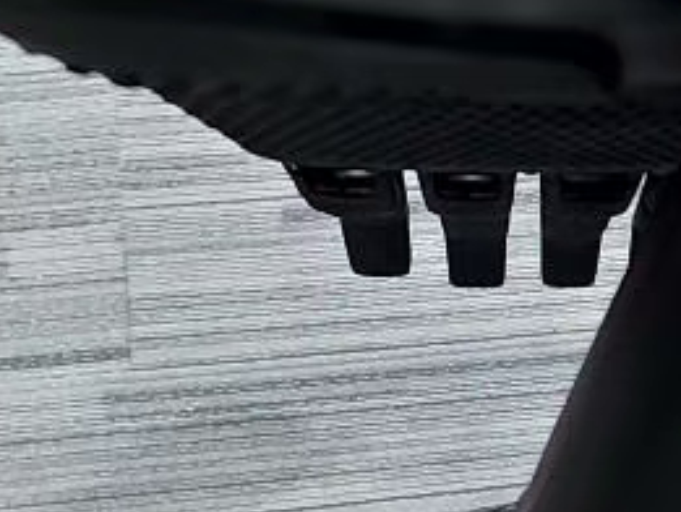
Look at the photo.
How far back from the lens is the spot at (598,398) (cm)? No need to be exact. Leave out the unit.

7

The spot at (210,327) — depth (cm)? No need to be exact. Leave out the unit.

68

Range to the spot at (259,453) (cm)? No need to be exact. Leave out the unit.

64

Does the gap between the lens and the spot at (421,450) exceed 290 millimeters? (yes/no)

Yes.

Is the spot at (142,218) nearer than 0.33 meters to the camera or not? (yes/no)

No.

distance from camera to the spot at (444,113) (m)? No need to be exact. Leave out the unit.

0.07

